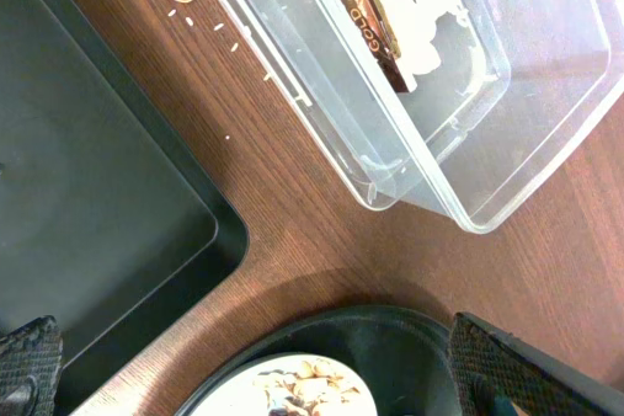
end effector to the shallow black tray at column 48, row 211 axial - 15 centimetres
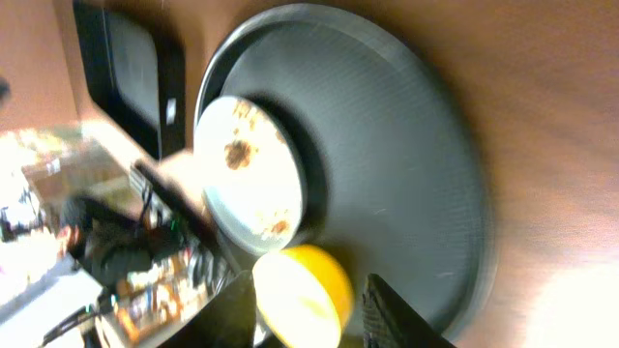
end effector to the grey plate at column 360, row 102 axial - 19 centimetres
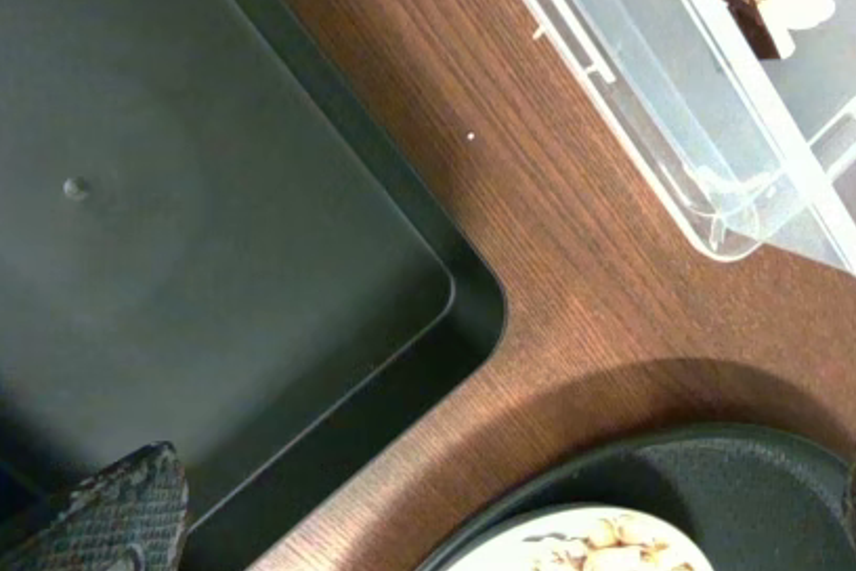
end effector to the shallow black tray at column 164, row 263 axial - 15 centimetres
